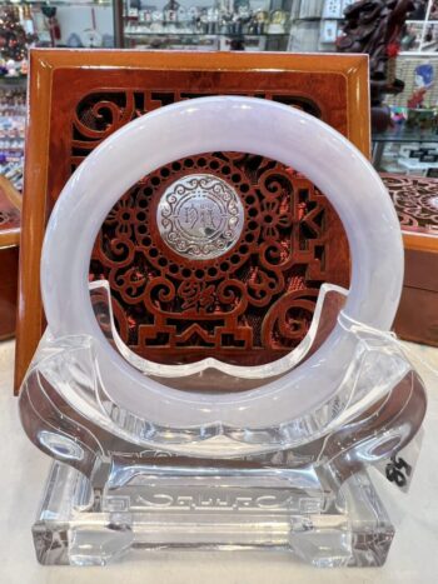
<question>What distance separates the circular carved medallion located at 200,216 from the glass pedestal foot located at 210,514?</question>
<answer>7.2 cm</answer>
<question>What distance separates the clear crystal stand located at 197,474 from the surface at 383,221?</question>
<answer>6.7 cm</answer>
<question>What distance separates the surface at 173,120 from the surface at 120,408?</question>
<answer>6.2 cm</answer>
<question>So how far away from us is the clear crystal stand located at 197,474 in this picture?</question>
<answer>16.8 cm</answer>
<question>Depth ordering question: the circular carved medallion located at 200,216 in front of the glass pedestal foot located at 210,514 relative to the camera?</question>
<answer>no</answer>
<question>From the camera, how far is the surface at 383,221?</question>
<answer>16.1 cm</answer>
